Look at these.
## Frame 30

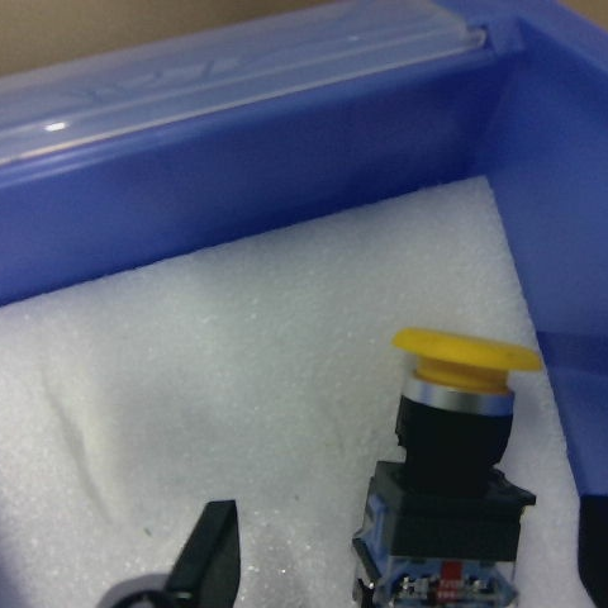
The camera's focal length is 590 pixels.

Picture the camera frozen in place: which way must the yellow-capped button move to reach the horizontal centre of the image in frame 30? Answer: left
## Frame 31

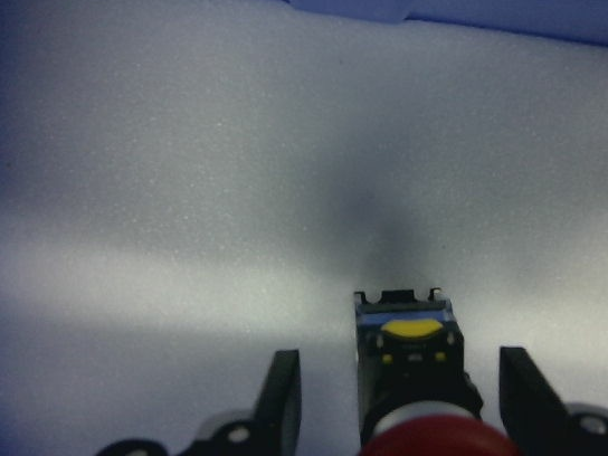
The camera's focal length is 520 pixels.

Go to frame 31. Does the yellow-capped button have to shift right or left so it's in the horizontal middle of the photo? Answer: left
